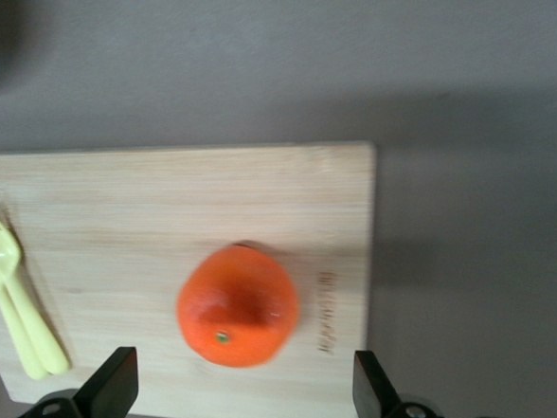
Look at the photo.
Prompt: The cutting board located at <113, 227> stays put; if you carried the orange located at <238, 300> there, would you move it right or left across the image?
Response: left

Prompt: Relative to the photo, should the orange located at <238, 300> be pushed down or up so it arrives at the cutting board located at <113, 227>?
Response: up

